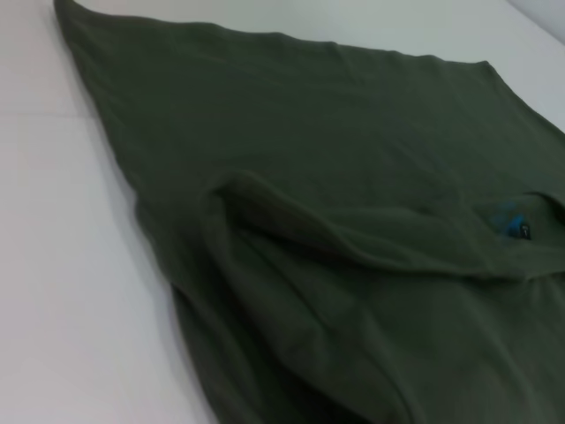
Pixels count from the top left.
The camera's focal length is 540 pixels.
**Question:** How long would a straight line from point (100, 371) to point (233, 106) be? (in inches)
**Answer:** That's roughly 9.4 in.

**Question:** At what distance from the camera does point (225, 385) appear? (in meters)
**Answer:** It's roughly 0.233 m from the lens.

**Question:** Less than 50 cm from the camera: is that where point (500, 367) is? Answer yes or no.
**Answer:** Yes.

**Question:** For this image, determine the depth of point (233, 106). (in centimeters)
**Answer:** Point (233, 106) sits about 40.5 cm away.

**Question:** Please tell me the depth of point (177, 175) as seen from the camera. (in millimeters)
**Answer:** It's roughly 323 mm from the lens.

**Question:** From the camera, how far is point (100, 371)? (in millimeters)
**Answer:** Looks like 220 mm.

